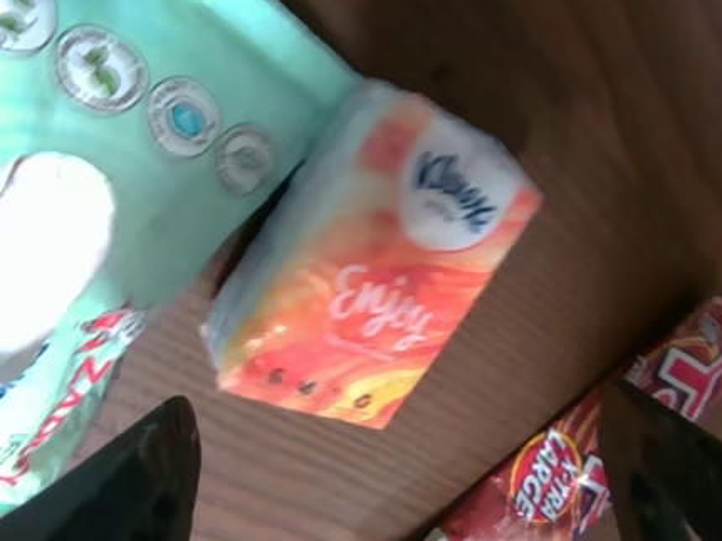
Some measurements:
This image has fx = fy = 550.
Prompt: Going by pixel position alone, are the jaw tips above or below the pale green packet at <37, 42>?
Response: Below.

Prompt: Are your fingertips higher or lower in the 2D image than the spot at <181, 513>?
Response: Higher.

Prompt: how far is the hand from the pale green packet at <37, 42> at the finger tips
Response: ~8.4 cm.

